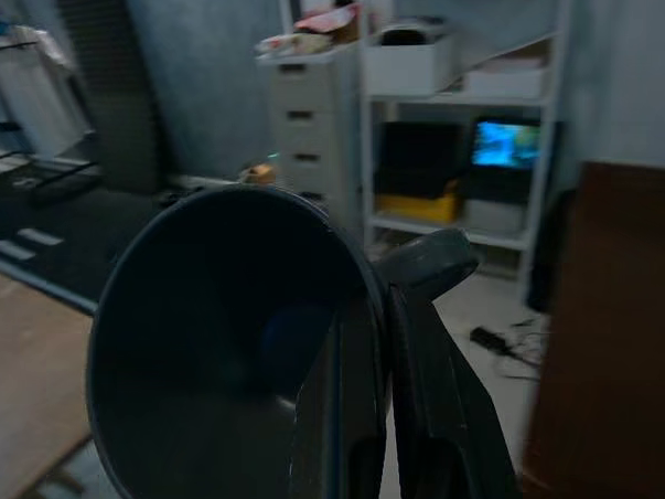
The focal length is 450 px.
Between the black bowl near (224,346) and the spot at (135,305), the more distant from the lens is the black bowl near (224,346).
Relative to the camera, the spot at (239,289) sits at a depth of 5.7 in.
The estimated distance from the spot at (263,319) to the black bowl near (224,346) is 0.6 in.
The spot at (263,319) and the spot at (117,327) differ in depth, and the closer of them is the spot at (117,327).
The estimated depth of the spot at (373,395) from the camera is 2.8 in.
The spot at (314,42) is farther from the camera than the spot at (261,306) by 42.5 in.
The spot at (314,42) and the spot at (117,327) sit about 49.8 in from each other.
